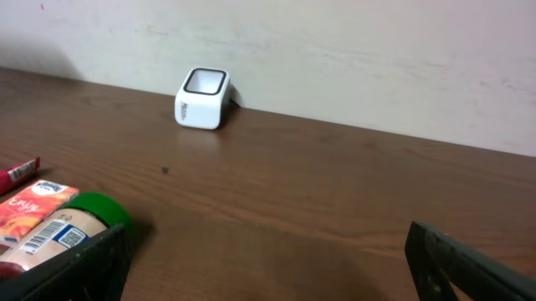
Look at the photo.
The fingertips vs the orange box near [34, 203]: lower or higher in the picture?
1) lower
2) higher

1

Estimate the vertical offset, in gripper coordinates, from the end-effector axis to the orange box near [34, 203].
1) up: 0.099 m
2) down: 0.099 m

2

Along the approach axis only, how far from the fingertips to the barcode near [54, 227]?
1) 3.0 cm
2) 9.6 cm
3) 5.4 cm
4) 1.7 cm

2

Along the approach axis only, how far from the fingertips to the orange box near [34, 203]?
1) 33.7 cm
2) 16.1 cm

2

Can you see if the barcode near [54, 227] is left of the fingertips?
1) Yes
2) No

1

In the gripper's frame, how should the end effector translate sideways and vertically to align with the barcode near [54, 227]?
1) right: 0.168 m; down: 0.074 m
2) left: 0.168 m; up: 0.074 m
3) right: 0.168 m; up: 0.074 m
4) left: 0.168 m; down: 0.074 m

4

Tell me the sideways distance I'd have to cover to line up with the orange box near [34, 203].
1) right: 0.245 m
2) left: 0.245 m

2

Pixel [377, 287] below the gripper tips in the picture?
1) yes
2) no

1

